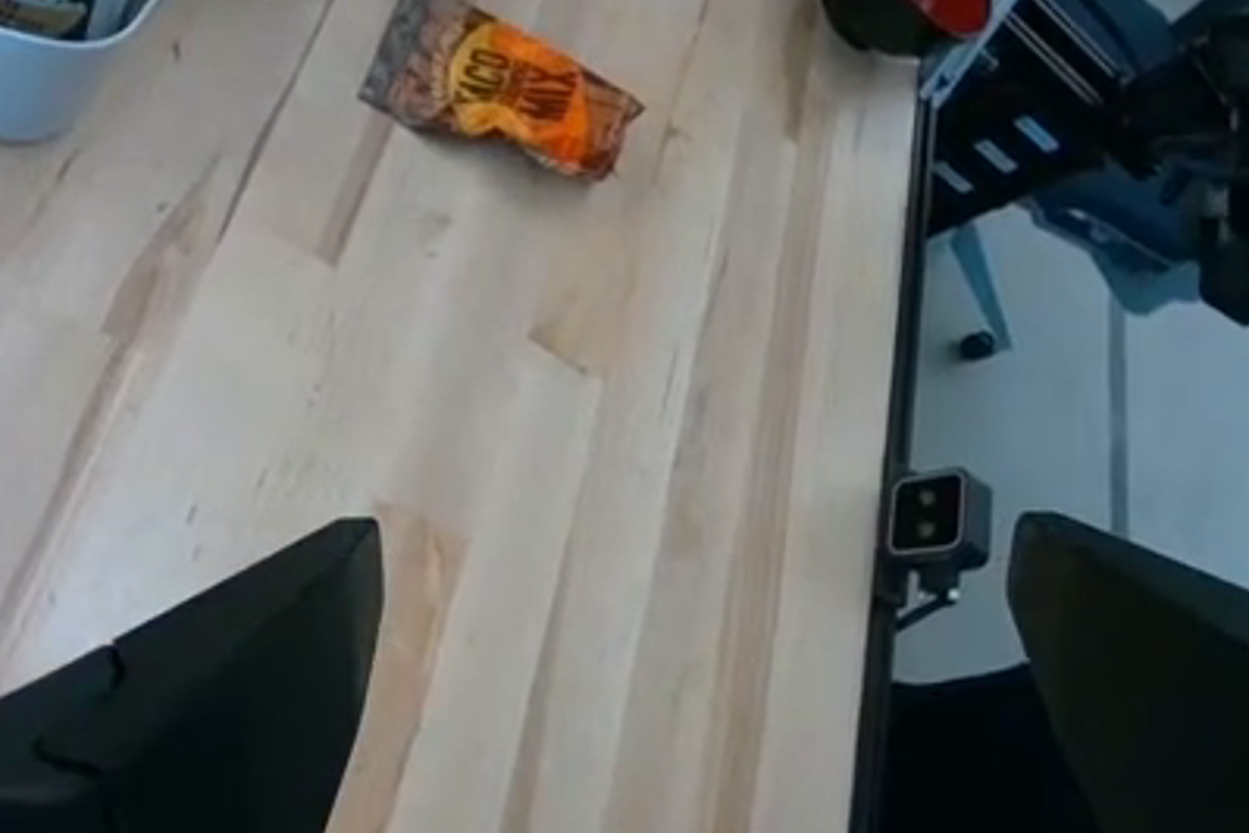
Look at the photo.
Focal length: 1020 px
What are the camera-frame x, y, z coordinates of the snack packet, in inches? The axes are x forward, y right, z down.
(18.1, -2.3, -5.3)
